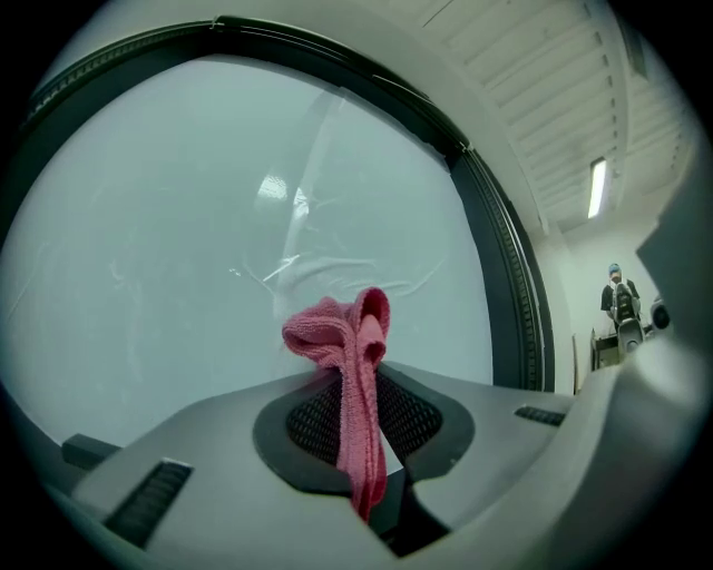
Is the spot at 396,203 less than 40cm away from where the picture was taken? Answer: yes
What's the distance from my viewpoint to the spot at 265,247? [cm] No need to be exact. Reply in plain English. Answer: From the lens, the spot at 265,247 is about 12cm away.
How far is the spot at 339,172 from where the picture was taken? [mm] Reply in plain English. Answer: The spot at 339,172 lies at roughly 186mm from the camera.
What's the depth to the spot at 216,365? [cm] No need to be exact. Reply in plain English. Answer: The estimated depth of the spot at 216,365 from the camera is 8cm.
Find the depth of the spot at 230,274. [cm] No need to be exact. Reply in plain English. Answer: Relative to the camera, the spot at 230,274 sits at a depth of 10cm.
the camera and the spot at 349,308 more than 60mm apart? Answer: yes
